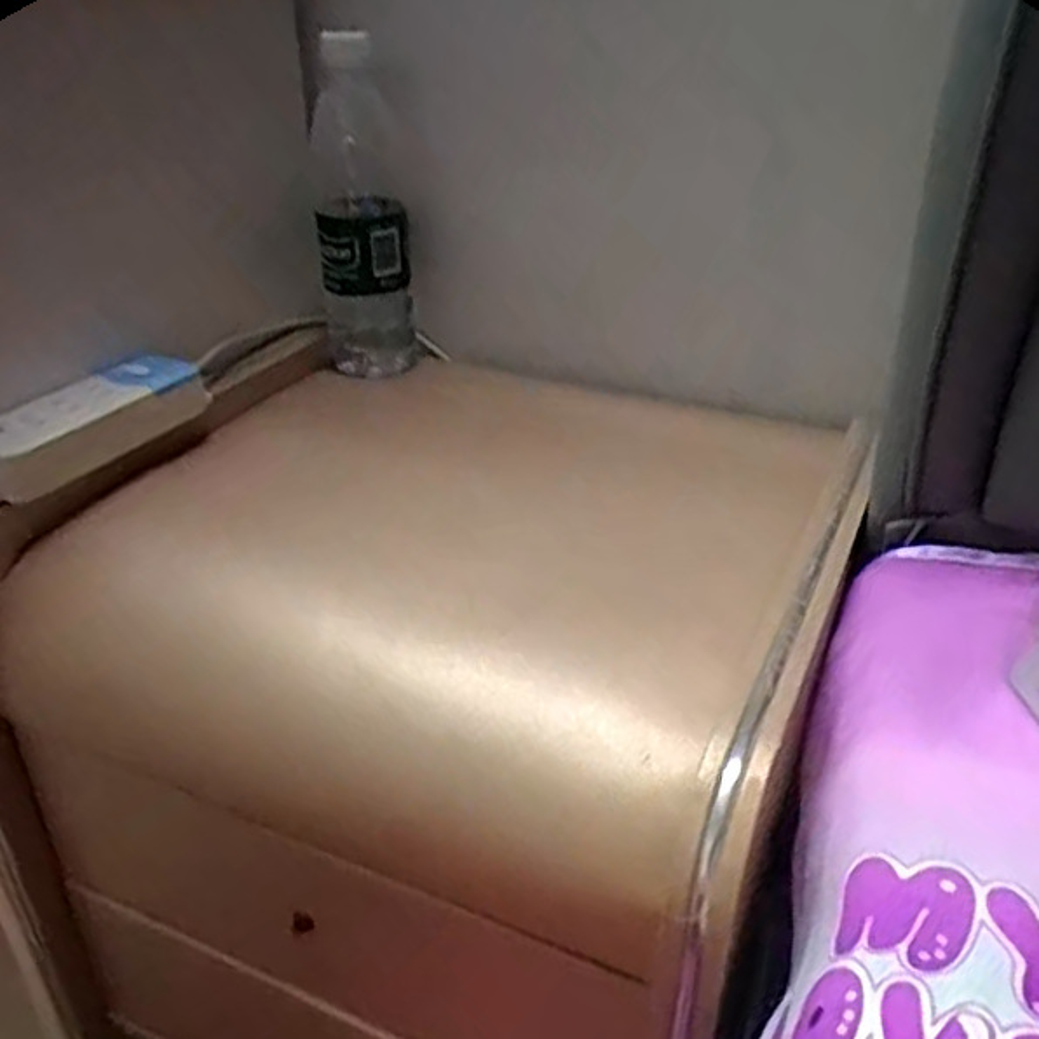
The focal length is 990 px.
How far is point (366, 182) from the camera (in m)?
0.640
